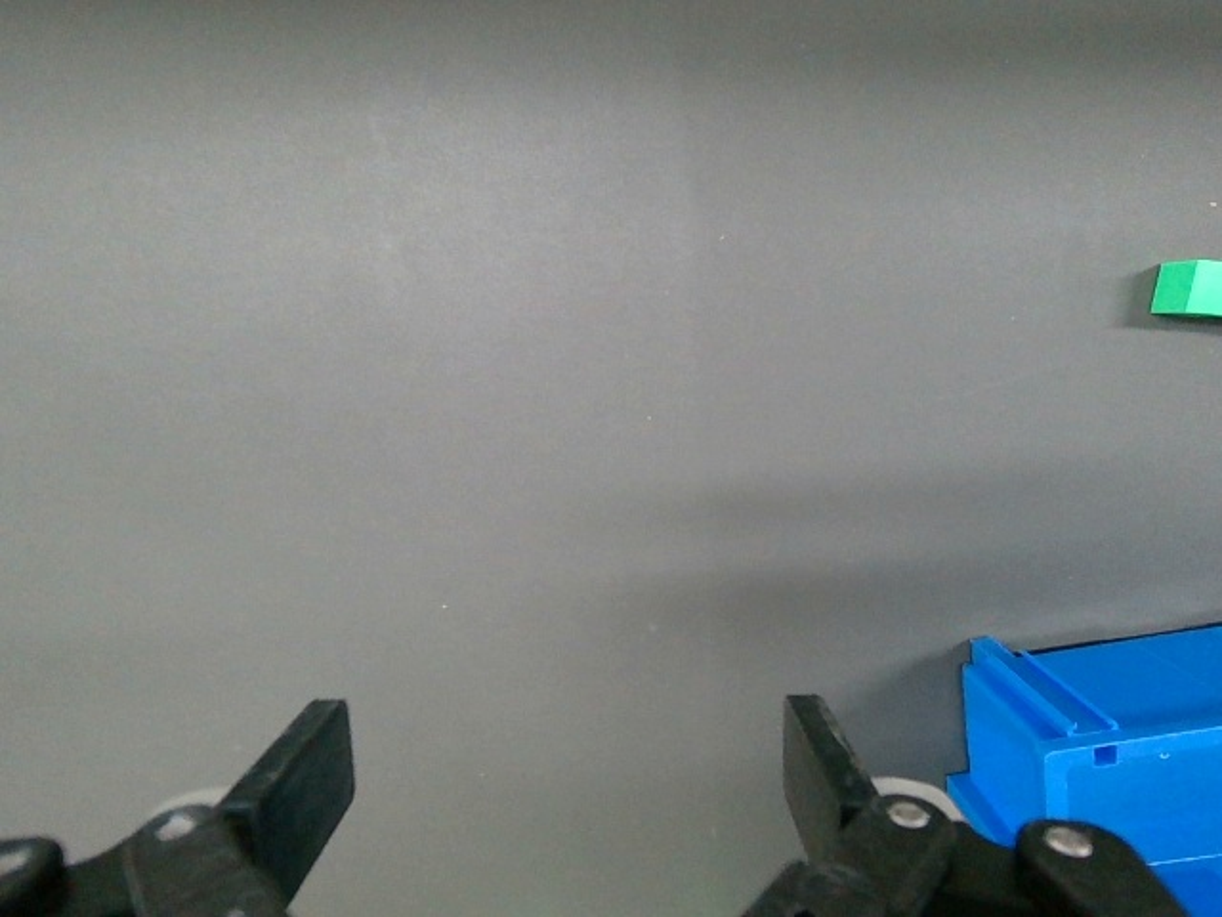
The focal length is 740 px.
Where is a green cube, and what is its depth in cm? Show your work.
Location: (1194, 287)
Edge pixels: (1185, 260), (1185, 318)
Size in the image = 318 − 260 = 58 px
Actual size ≈ 3.9 cm
Distance = focal length × actual size ÷ size in the image = 740 × 3.9 ÷ 58 = 49.8 cm
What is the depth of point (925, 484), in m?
0.547
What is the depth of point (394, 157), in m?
0.503
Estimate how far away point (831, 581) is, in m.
0.561
